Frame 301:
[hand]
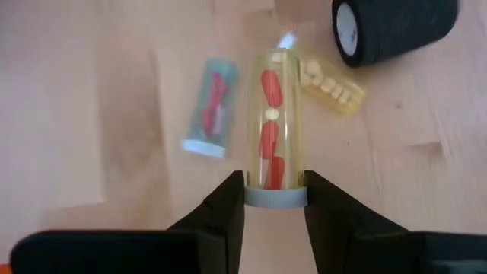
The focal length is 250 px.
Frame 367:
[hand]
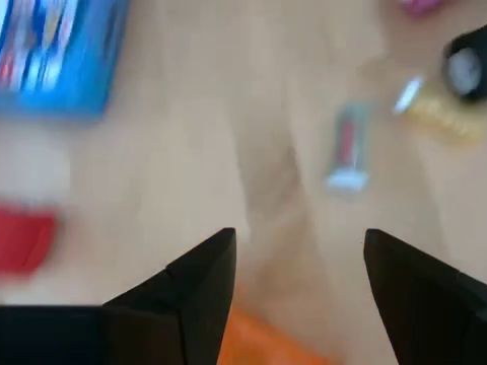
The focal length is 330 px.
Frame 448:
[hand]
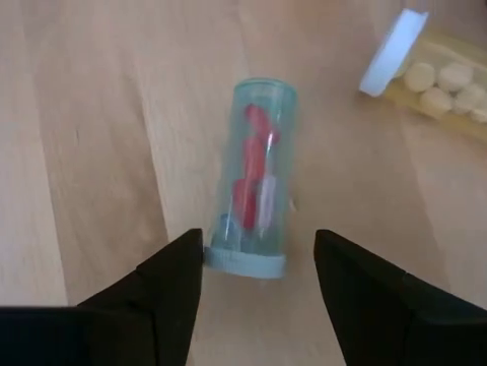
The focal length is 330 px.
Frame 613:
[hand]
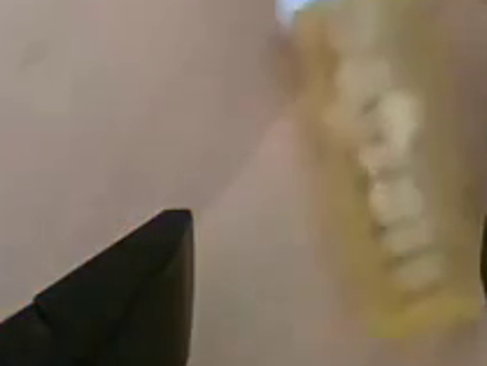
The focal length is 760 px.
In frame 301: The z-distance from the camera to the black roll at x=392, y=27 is 14 cm.
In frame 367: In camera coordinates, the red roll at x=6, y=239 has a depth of 25 cm.
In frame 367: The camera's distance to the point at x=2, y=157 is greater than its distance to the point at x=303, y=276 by 7 cm.
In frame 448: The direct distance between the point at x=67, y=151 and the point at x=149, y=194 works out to 4 cm.
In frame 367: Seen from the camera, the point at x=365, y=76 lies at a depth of 27 cm.
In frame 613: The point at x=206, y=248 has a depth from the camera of 14 cm.
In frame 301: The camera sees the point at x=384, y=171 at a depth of 17 cm.
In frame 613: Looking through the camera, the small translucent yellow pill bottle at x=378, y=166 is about 14 cm away.
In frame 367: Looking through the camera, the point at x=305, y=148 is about 27 cm away.
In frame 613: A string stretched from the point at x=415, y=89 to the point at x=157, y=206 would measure 5 cm.
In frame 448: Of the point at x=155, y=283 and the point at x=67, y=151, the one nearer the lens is the point at x=155, y=283.
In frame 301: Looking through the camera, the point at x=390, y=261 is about 4 cm away.
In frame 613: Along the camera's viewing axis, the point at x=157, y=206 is 14 cm out.
